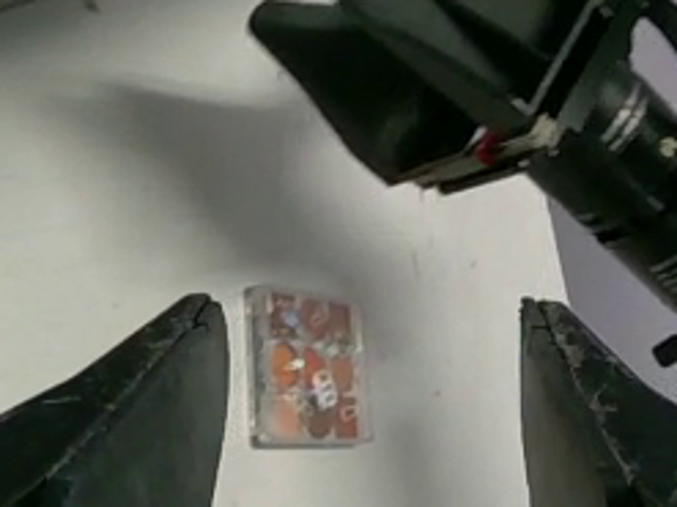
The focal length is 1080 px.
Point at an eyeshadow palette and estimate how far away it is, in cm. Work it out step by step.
Position in the image: (305, 341)
Endpoints: (304, 295), (310, 446)
Apparent size = sqrt((310 - 304)**2 + (446 - 295)**2) = 151 px
Real size ~ 6.4 cm
Distance from the camera = focal length * real size / apparent size = 1080 * 6.4 / 151 = 45.8 cm
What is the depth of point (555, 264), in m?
0.721
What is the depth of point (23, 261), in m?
0.355
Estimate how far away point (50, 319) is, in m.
0.361
